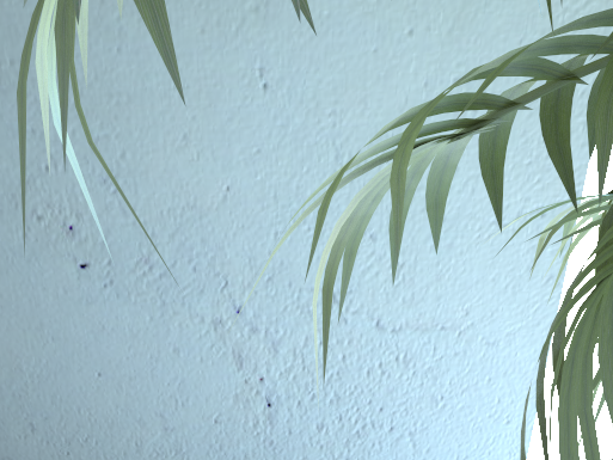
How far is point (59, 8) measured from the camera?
260mm

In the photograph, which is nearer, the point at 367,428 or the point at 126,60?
the point at 126,60

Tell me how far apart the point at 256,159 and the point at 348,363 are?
0.42m

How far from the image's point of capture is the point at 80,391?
1719 mm

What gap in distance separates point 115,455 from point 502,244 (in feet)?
2.48

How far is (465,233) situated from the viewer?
1528 millimetres

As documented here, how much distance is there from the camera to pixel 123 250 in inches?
60.6

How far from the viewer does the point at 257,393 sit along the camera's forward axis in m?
1.73

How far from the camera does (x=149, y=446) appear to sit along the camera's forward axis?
1.80 meters

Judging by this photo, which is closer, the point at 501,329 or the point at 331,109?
the point at 331,109

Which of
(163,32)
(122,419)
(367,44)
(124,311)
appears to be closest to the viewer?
(163,32)

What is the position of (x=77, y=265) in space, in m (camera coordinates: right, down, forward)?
(-0.33, 0.05, 1.56)

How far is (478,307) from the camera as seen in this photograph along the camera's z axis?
1618mm

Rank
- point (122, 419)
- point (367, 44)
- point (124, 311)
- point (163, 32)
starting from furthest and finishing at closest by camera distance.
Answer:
point (122, 419) > point (124, 311) > point (367, 44) > point (163, 32)

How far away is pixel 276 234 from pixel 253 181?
0.10 m

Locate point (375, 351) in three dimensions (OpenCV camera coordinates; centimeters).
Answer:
(11, 19, 167)

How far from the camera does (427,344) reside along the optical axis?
166cm

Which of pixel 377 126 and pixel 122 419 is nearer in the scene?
pixel 377 126

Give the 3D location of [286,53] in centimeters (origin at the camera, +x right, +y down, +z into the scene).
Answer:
(-3, -23, 134)

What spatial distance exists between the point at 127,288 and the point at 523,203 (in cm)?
59

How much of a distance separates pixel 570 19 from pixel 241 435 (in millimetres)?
885

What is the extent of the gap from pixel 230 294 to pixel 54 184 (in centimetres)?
31

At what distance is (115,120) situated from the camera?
1403 mm
